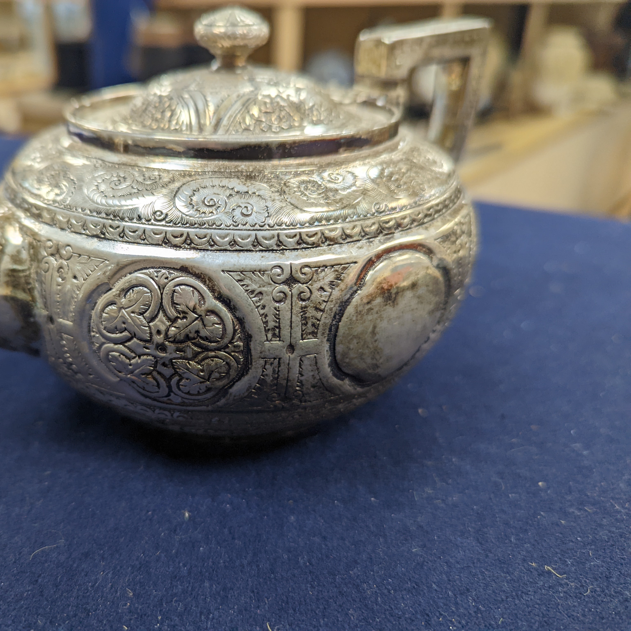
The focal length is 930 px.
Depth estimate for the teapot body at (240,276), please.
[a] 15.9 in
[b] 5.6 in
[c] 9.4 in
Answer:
c
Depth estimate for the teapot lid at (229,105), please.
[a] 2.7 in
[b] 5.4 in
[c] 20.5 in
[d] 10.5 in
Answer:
d
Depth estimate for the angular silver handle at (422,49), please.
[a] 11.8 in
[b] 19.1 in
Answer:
a
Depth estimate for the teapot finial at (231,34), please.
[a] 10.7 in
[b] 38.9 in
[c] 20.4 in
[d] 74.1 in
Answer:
a
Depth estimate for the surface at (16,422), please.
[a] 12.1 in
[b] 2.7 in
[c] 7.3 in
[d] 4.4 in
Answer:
a
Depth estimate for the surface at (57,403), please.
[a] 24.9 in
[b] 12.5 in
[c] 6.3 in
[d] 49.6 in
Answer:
b
